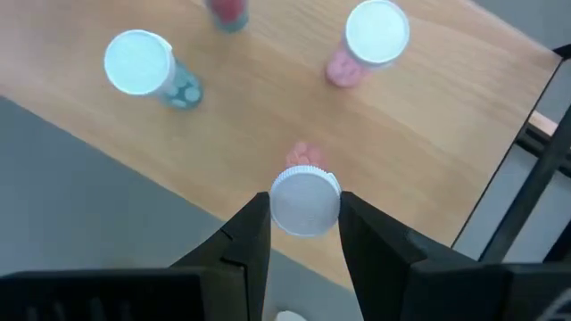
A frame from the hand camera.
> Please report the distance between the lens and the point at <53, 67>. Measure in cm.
17.4 centimetres
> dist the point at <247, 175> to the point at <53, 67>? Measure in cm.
13.5 centimetres
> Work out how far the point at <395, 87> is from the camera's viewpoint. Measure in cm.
18.2 centimetres
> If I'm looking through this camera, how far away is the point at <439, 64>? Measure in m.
0.181 metres
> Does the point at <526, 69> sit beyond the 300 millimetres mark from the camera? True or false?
false
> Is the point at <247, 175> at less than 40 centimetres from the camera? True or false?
true
